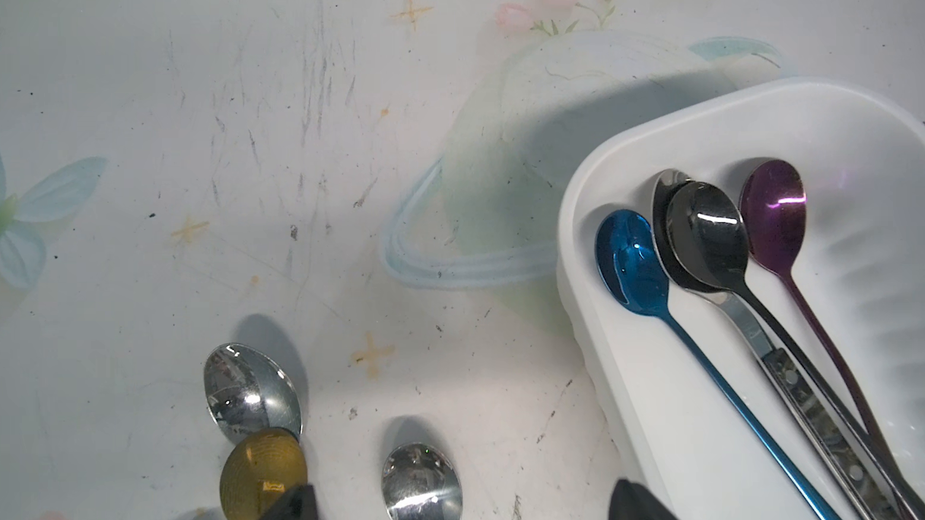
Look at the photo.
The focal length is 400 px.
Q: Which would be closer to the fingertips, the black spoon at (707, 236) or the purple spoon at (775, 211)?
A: The black spoon sits closer.
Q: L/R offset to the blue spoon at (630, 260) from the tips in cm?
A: 8.2 centimeters to the right, roughly.
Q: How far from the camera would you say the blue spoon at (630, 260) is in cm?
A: Roughly 19.9 centimeters from the viewpoint.
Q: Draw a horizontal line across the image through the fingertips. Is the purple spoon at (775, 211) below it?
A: No.
